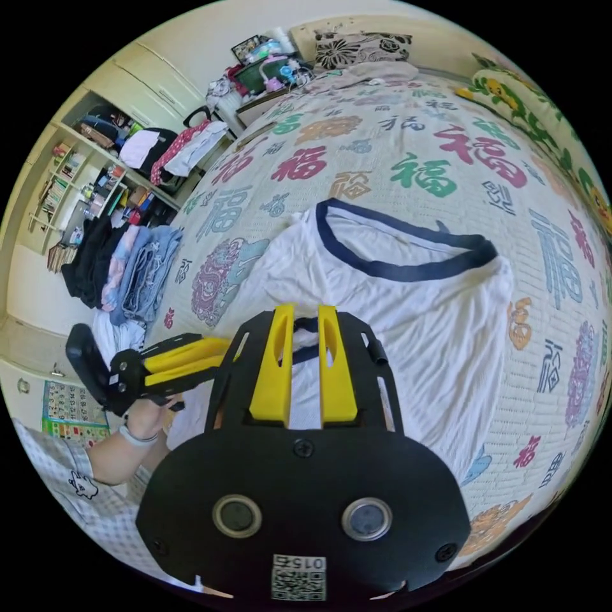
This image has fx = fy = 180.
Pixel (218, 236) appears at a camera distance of 31 centimetres.
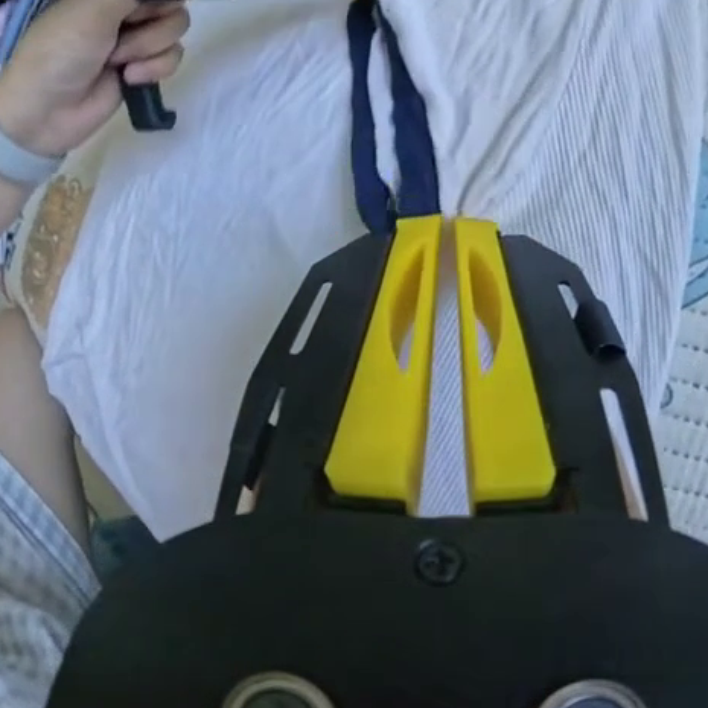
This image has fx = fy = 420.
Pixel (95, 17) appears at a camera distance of 13 centimetres.
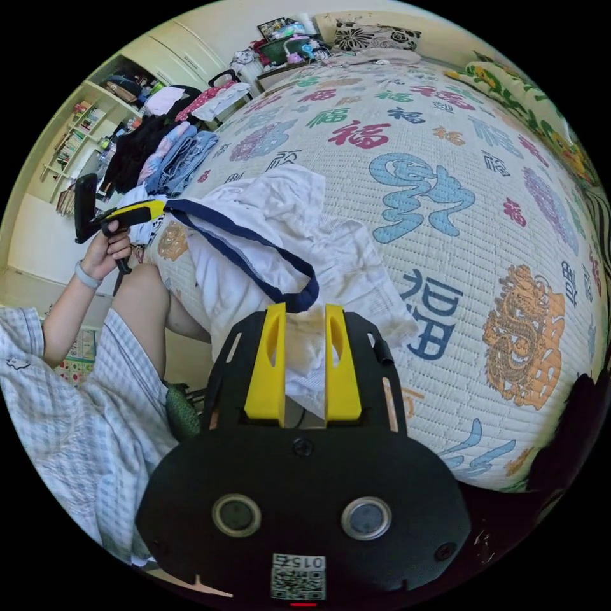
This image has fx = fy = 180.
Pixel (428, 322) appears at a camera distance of 15 centimetres.
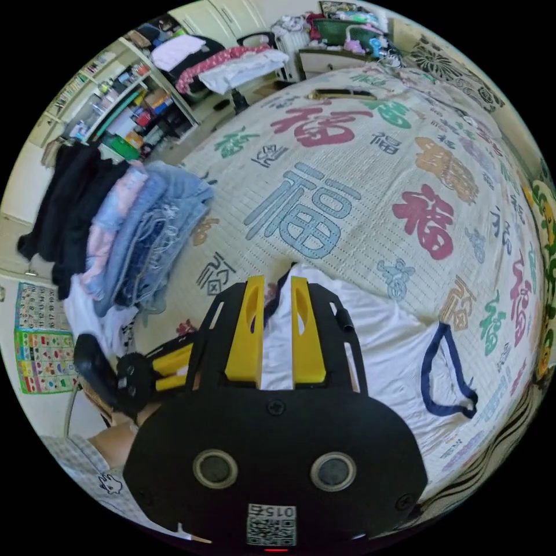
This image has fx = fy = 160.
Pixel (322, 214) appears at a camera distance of 21 centimetres.
